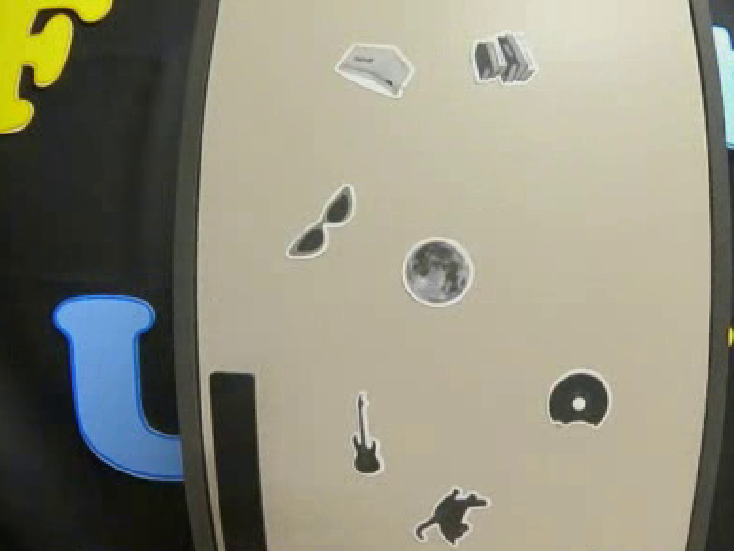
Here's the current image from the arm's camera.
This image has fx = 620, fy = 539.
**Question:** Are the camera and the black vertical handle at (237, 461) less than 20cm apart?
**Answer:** No.

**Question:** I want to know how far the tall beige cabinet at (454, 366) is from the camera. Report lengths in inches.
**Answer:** I'd say 15.5in.

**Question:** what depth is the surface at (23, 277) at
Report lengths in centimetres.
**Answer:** Maybe 82.1cm.

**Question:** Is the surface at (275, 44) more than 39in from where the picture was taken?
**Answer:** No.

